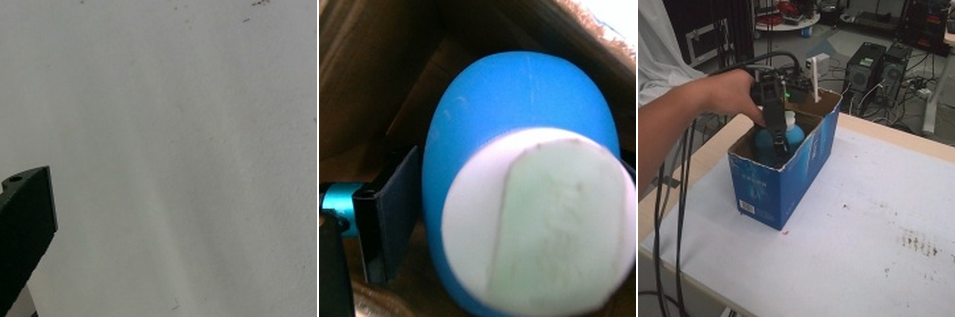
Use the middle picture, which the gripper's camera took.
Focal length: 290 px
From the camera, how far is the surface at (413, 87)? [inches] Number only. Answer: 9.0
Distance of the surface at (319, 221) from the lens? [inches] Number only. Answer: 2.7
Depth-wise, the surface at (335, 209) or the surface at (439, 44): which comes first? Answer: surface at (335, 209)
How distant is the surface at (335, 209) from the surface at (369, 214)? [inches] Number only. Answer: 0.5
